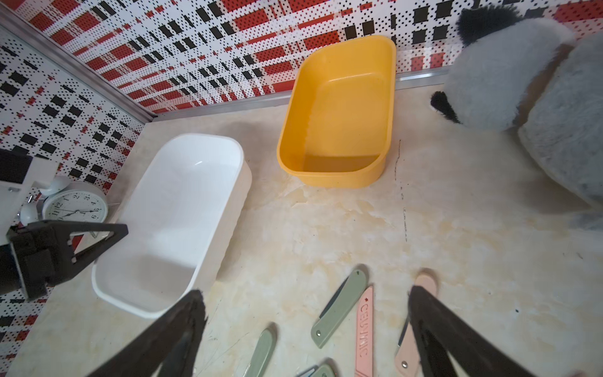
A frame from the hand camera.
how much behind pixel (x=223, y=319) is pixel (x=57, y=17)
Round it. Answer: approx. 5 inches
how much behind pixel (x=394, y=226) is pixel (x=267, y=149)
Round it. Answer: approx. 6 inches
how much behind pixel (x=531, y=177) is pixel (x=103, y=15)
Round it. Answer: approx. 7 inches
